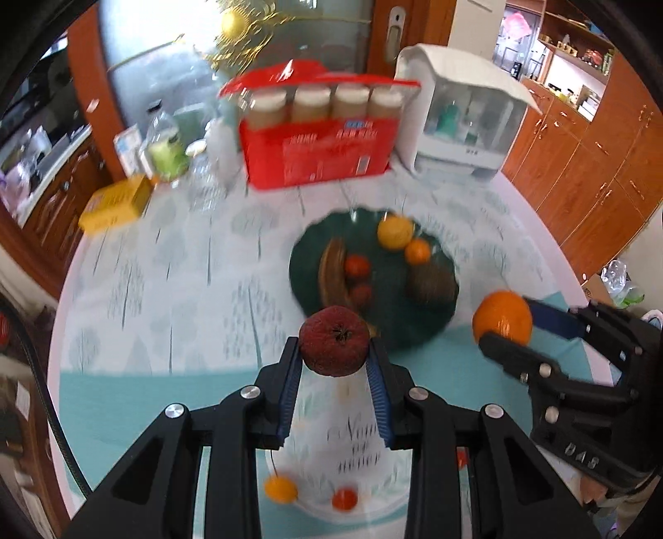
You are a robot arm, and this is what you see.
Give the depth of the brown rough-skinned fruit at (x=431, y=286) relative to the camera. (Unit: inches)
approx. 11.7in
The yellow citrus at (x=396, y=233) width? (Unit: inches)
approx. 2.1in
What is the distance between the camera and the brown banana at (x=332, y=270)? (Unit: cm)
approx. 32.4cm
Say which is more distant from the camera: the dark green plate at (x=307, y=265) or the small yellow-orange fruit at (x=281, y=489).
the dark green plate
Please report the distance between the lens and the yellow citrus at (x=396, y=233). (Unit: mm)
approx. 350mm
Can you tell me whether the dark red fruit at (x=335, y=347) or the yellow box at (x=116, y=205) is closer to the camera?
the dark red fruit
